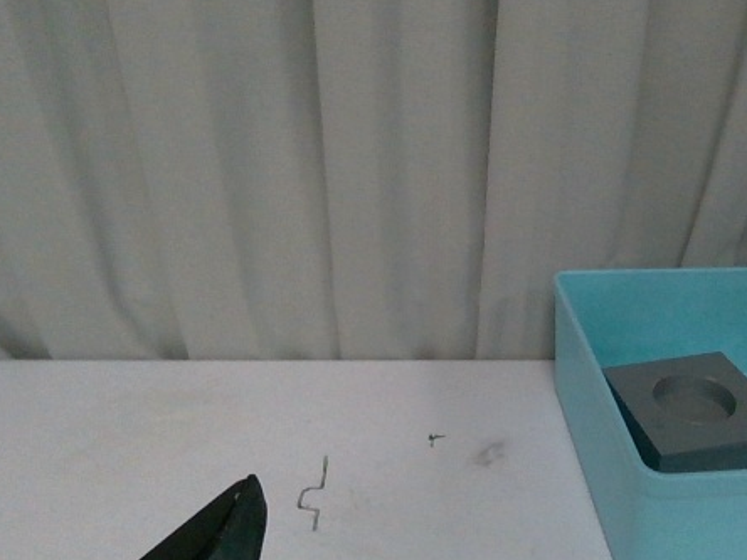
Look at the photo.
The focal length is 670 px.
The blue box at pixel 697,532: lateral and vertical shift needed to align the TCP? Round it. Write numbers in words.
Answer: right by twelve centimetres, down by nineteen centimetres
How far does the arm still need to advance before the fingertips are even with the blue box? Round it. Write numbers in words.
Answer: eighteen centimetres
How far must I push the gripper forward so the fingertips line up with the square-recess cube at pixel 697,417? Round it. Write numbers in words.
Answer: twenty-six centimetres
